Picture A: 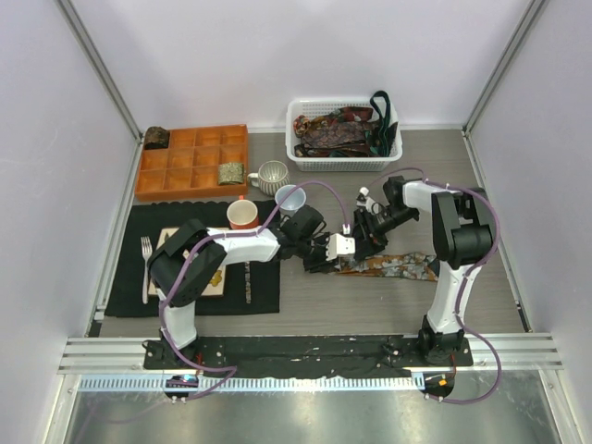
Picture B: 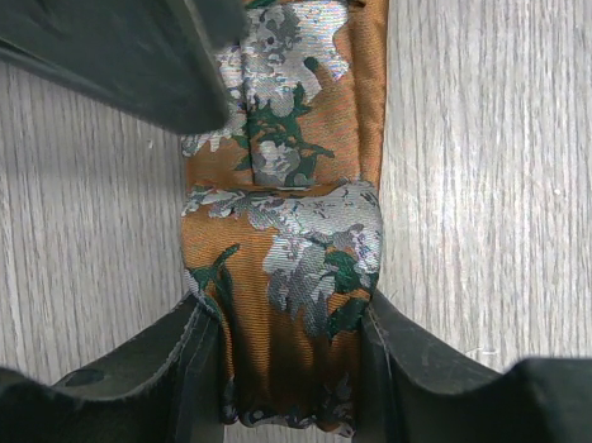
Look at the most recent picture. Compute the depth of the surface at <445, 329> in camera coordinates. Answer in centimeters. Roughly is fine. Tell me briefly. It's about 15 cm away.
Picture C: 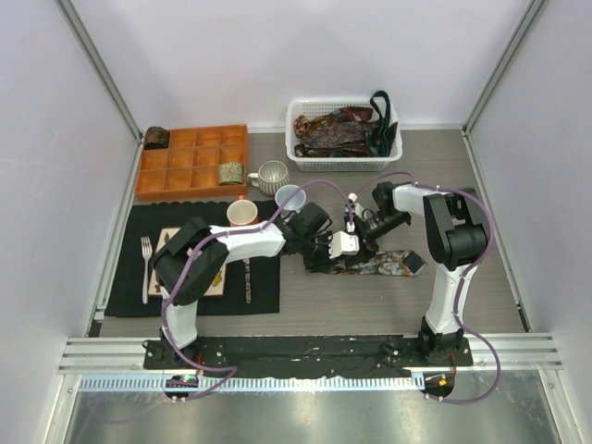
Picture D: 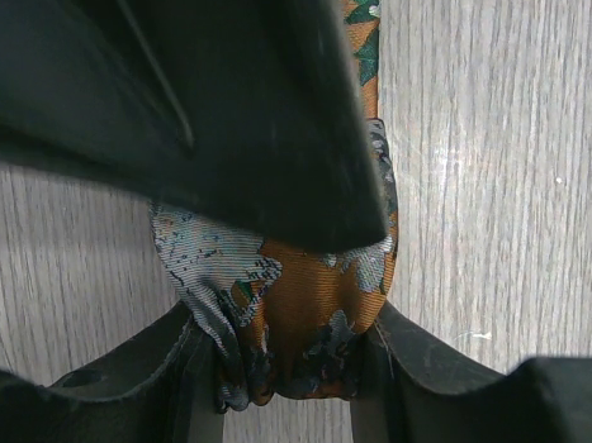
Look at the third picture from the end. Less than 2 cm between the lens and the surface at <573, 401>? no
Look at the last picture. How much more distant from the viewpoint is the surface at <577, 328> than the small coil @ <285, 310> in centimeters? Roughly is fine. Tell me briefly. About 6 cm further away.
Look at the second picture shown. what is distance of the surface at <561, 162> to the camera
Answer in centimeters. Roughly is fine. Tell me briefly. Somewhere near 15 cm.
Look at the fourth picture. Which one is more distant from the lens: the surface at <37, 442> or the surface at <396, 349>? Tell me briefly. The surface at <396, 349>, I'd say.
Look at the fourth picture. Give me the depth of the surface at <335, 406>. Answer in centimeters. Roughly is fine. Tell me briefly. 16 cm or so.
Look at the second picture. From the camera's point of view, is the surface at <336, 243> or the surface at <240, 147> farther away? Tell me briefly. That's the surface at <240, 147>.
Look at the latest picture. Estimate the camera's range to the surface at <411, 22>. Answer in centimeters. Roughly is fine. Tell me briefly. The camera is 14 cm from the surface at <411, 22>.
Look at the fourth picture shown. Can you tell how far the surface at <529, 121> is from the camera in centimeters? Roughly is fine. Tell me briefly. The camera is 15 cm from the surface at <529, 121>.
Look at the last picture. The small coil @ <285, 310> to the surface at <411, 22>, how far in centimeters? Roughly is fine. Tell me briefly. ~9 cm
